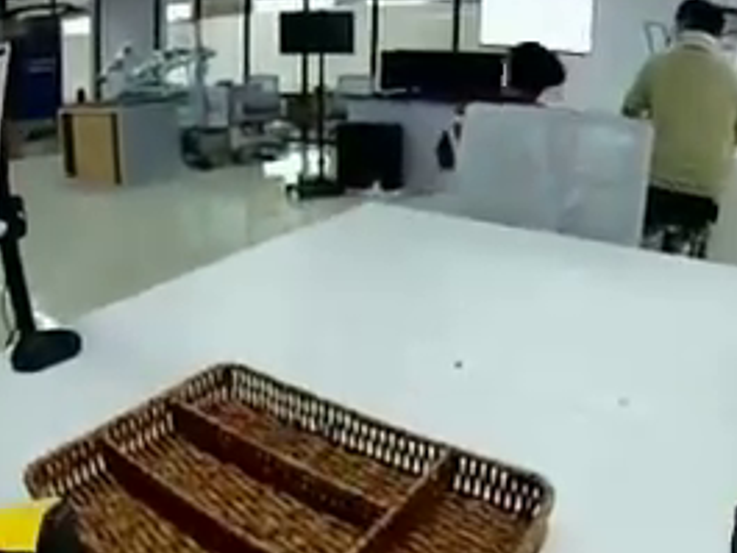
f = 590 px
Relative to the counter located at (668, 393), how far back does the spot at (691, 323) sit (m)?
0.166m
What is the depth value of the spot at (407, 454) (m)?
0.485m
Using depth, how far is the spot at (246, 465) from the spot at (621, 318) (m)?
0.574m
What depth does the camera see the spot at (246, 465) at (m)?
0.486m
